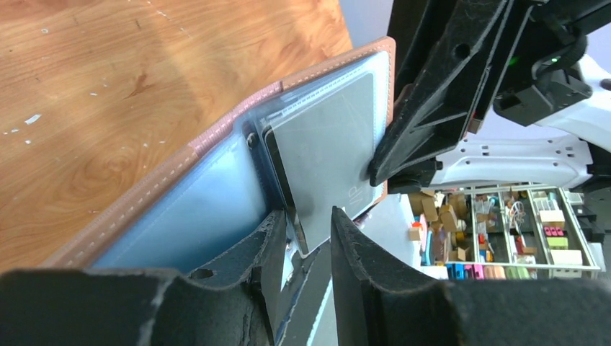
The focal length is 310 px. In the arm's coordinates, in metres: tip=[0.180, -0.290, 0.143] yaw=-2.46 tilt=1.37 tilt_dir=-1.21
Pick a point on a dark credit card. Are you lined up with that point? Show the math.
Dark credit card: pixel (324, 158)
Going straight down, the gripper lands at: (144, 230)
Error right in the picture ≈ -0.013 m (measured parallel to the ground, though from here the point appears right of the landing spot)
Error up in the picture ≈ 0.020 m
Picture right, in the arm's axes = (cos(yaw), sin(yaw)) = (cos(-2.46), sin(-2.46)) = (-0.777, -0.630)
Picture up, in the arm's axes = (-sin(yaw), cos(yaw)) = (0.630, -0.777)
Move = error right × picture right + error up × picture up = -0.013 × (-0.777, -0.630) + 0.020 × (0.630, -0.777) = (0.023, -0.007) m
Target = tip + move = (0.180, -0.290) + (0.023, -0.007) = (0.203, -0.297) m
Length of the move = √(0.023² + (-0.007)²) = 0.024 m
Lined up (within 0.02 m)? 0.024 ≥ 0.02, so no
